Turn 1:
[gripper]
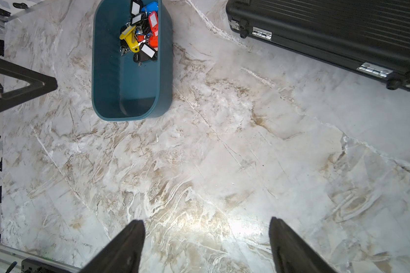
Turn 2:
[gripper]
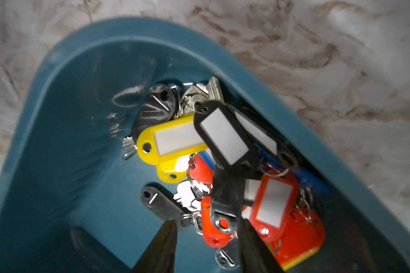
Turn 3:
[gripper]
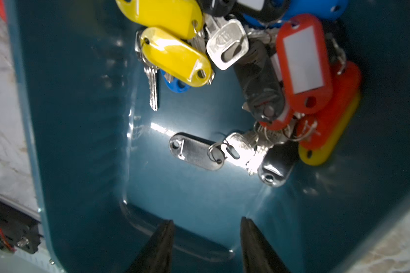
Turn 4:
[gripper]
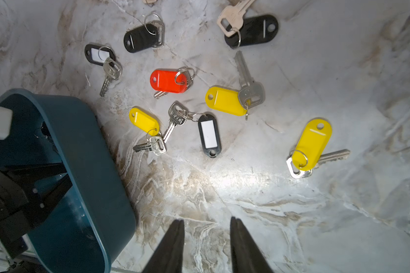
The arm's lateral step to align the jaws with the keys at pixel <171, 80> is four centimetres to the left.
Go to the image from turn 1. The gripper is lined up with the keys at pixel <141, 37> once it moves fifteen centimetres to the left and ten centimetres up.
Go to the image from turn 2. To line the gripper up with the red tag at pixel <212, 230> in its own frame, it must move three centimetres down.
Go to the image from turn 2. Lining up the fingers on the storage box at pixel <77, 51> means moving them four centimetres to the left and nine centimetres up.
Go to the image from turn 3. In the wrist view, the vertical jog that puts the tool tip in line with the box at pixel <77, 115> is five centimetres up.
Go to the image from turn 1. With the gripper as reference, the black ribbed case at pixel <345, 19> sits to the right.
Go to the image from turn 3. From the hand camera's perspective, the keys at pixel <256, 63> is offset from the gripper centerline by eight centimetres up.
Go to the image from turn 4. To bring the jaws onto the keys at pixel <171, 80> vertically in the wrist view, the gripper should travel five centimetres up.
